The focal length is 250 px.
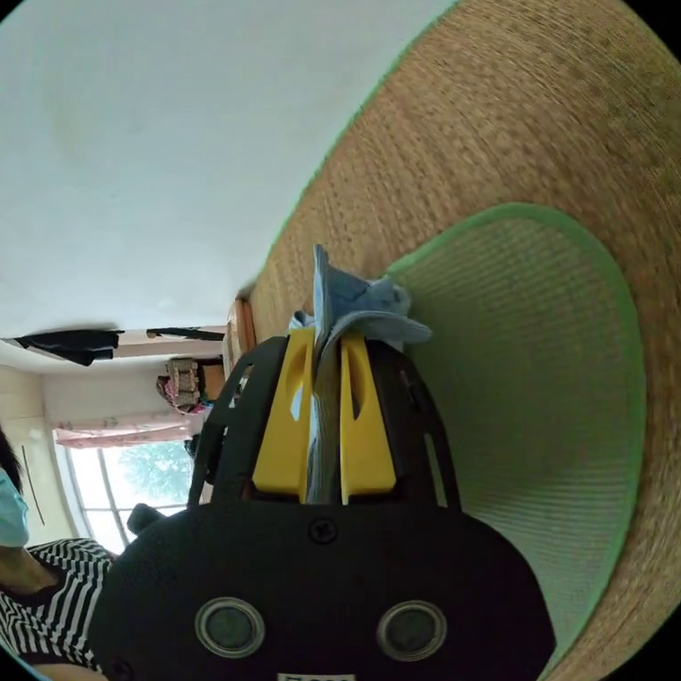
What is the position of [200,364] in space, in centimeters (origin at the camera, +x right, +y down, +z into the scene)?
(-154.0, 26.9, 251.9)

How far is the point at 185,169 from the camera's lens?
0.31 m

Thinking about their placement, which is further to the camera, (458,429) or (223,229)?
(223,229)

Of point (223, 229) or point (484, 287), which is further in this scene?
point (223, 229)

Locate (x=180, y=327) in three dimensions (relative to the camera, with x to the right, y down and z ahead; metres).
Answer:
(-0.922, -0.073, 1.283)

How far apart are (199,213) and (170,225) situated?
0.08m

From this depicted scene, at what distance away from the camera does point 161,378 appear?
8.070 feet

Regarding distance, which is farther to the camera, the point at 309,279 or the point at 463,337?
the point at 309,279

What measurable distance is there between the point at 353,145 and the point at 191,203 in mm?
329

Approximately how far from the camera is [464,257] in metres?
0.20

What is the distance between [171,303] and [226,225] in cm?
60.1

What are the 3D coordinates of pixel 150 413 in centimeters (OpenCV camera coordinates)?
(-244.5, 95.0, 262.0)

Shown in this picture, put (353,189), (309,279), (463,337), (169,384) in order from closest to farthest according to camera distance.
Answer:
(463,337) → (353,189) → (309,279) → (169,384)

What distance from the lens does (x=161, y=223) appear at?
43.1 centimetres

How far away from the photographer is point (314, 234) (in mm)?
430

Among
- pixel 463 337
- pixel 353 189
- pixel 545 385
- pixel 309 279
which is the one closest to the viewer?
pixel 545 385

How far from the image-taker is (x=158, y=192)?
0.34 meters

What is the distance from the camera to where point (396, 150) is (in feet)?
0.81

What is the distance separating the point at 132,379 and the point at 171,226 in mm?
3144

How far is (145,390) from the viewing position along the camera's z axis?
2.60 m

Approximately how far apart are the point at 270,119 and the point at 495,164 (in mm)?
305

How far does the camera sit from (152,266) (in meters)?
0.58

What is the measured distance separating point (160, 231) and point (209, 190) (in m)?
0.18
